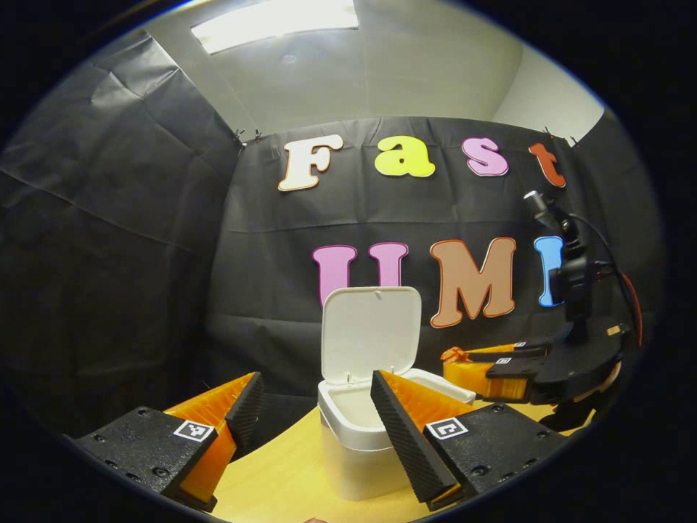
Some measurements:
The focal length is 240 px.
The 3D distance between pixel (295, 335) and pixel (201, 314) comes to 0.338 metres.
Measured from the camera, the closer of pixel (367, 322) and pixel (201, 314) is pixel (367, 322).
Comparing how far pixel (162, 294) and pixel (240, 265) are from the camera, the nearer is pixel (162, 294).
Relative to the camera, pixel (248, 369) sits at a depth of 0.683 metres.
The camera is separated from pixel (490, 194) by 0.671 metres.
